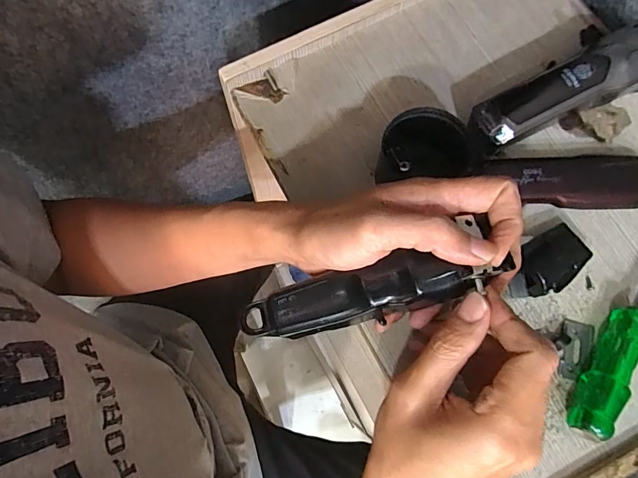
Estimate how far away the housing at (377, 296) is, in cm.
27.7
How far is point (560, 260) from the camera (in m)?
0.295
